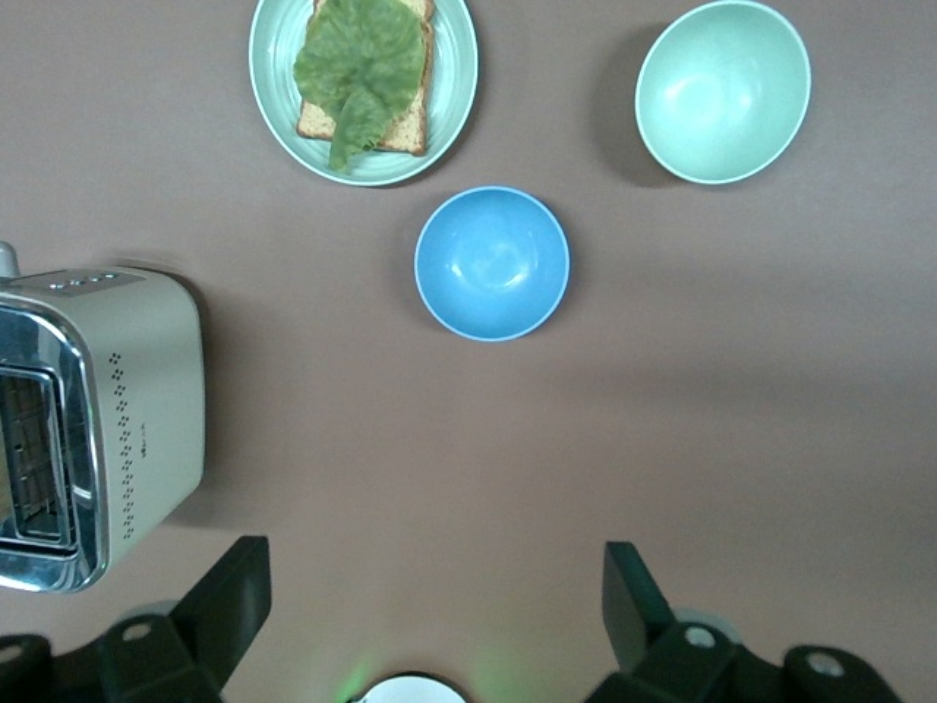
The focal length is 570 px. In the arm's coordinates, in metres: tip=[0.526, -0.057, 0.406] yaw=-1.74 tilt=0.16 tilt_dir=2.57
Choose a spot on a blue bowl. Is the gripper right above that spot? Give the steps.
Blue bowl: at (492, 252)
Where the gripper would land: (487, 330)
Offset right in the image: about 0.005 m
Offset up in the image: about 0.070 m
Image right, in the arm's axes = (cos(yaw), sin(yaw)) = (cos(-1.74), sin(-1.74)) = (-0.168, -0.986)
Image up, in the arm's axes = (-sin(yaw), cos(yaw)) = (0.986, -0.168)
Move = offset right * image right + offset up * image up = 0.005 * (-0.168, -0.986) + 0.070 * (0.986, -0.168) = (0.068, -0.017) m
New position = tip + move = (0.526, -0.057) + (0.068, -0.017) = (0.594, -0.074) m
Length of the move = sqrt(0.068^2 + (-0.017)^2) = 0.070 m
Lined up (within 0.02 m)? 0.070 >= 0.02, so no
